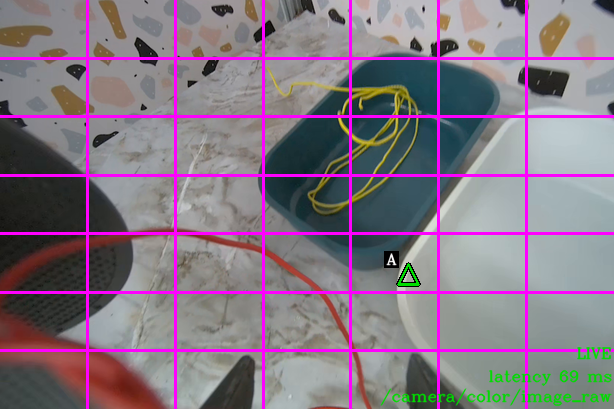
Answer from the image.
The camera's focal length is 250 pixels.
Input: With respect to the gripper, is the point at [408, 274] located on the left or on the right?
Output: right
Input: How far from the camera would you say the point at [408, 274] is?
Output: 18.2 centimeters
